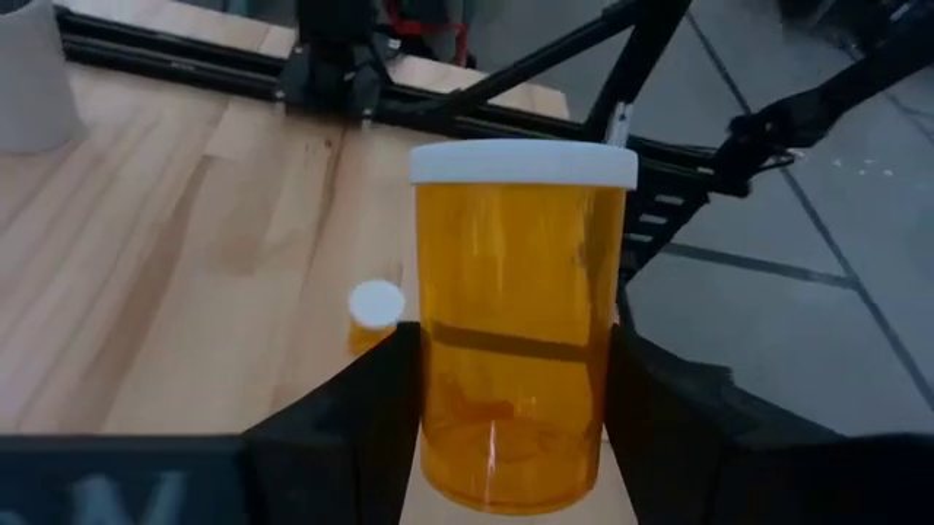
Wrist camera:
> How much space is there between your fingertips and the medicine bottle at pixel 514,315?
0.024 meters
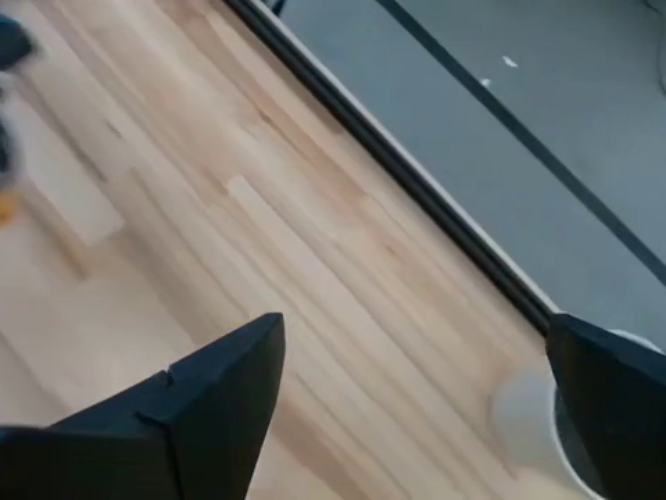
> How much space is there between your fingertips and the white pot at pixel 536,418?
0.289 meters
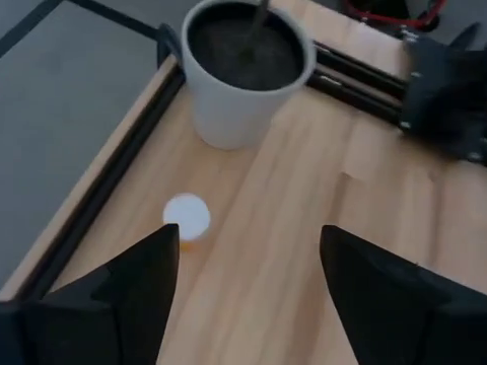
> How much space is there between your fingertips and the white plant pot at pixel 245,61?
0.266 meters
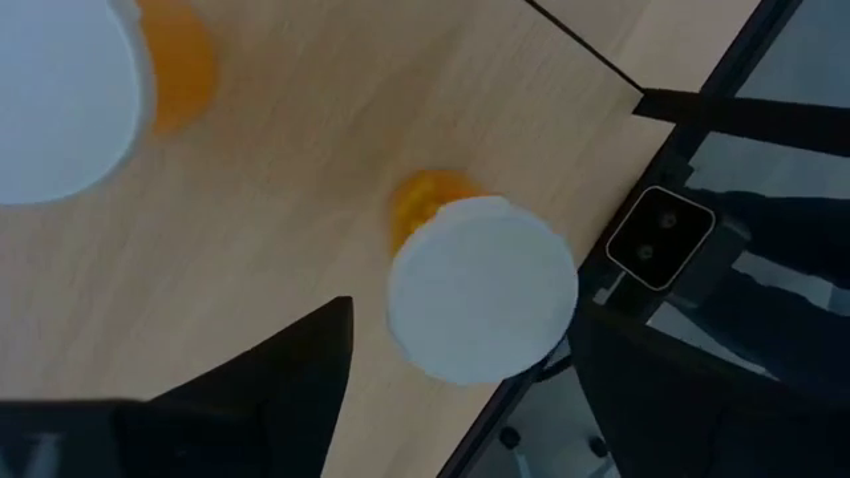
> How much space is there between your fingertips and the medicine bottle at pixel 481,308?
0.015 meters
